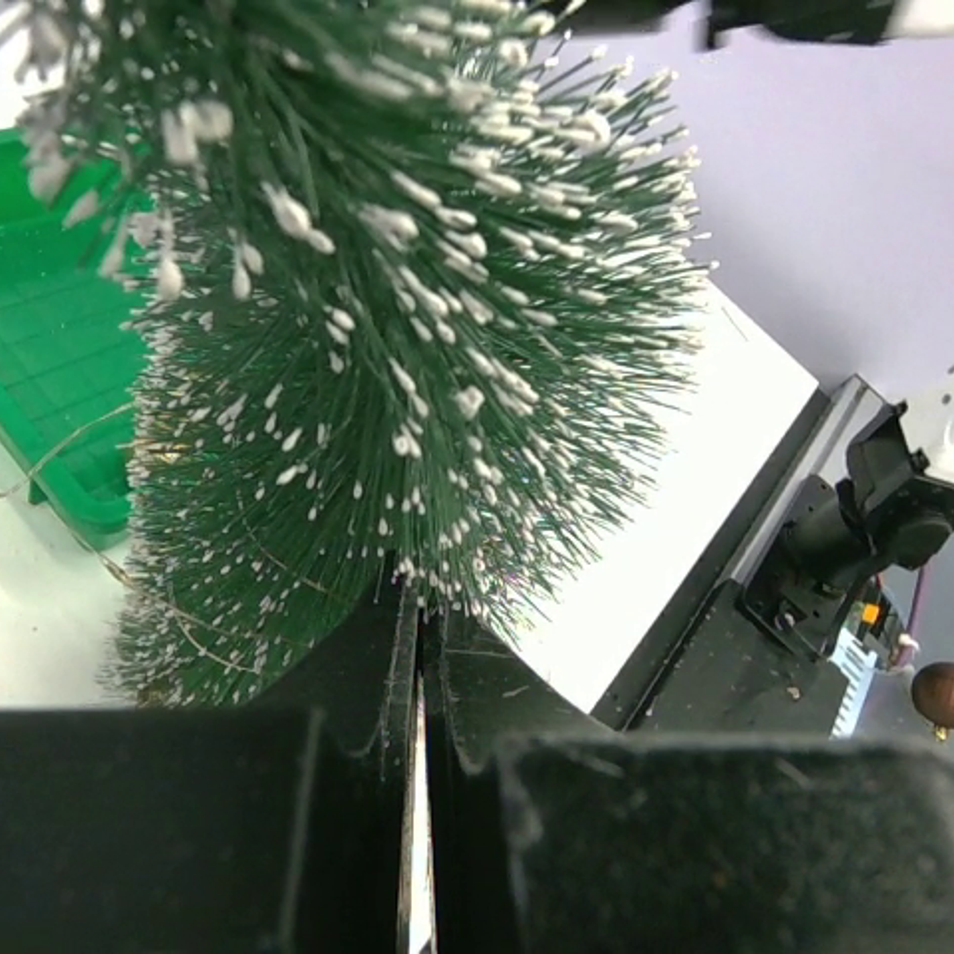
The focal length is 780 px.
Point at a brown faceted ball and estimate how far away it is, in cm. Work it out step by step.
Pixel: (949, 694)
Edges: (951, 662), (951, 728)
Span in pixels = 728 - 662 = 66 px
Actual span: about 4.6 cm
Depth = focal length * actual span / span in pixels = 780 * 4.6 / 66 = 54.4 cm
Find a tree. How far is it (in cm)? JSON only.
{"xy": [418, 277], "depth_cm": 9.6}
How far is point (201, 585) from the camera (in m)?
0.16
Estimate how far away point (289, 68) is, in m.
0.08
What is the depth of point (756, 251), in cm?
81.8
